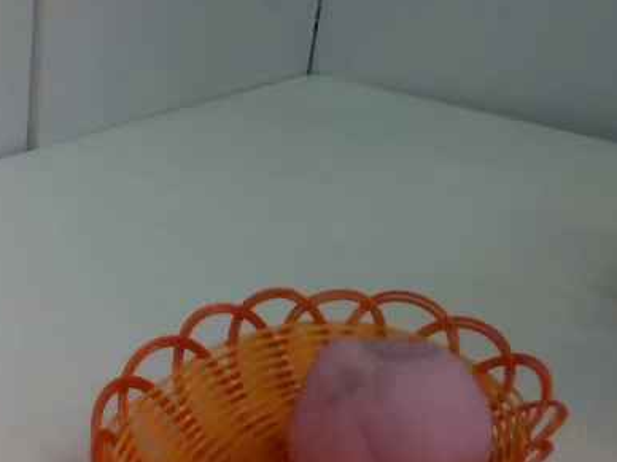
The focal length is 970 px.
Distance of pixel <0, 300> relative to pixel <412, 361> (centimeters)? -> 19.7 centimeters
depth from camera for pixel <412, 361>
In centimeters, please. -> 30.1 centimeters
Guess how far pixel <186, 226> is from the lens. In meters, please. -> 0.521 meters
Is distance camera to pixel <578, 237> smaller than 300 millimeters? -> nope
